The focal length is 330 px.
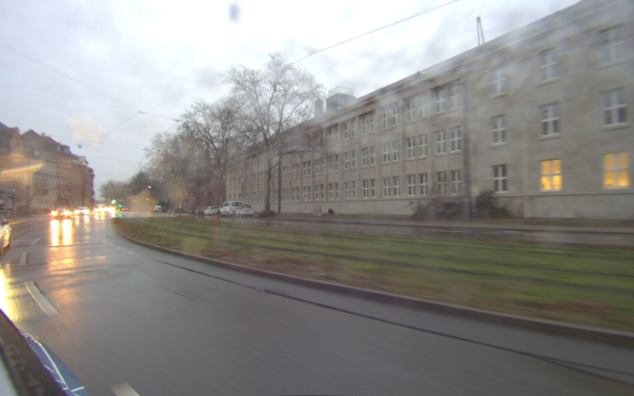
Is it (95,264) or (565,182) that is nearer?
(95,264)

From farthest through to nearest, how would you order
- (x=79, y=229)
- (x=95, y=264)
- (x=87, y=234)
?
(x=79, y=229) > (x=87, y=234) > (x=95, y=264)

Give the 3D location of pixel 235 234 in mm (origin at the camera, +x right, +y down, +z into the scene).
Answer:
(-3506, 1648, 15017)

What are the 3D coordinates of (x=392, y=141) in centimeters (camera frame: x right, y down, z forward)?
(814, -543, 3331)

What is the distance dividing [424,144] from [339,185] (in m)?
12.7

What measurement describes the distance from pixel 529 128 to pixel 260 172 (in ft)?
153

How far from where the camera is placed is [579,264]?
690cm

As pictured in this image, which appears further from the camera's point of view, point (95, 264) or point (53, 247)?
point (53, 247)

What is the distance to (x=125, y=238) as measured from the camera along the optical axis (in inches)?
583

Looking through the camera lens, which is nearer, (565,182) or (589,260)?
(589,260)

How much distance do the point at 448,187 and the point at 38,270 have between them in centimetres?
2687

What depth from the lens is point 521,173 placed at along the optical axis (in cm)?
2261

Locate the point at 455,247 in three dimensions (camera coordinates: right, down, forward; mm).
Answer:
(4289, 1452, 9838)

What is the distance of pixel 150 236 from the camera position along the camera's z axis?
14.7 metres

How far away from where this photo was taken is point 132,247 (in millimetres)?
12065

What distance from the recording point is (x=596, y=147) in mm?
19125

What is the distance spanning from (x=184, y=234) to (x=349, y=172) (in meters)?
26.5

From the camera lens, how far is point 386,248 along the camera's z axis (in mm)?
9862

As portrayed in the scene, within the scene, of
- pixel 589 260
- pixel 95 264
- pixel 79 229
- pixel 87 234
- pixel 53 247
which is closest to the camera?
pixel 589 260

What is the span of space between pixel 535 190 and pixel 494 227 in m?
7.29

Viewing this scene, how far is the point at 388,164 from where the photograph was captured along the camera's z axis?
3366 cm

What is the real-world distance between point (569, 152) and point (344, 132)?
23682mm

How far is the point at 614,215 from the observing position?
18.4 metres
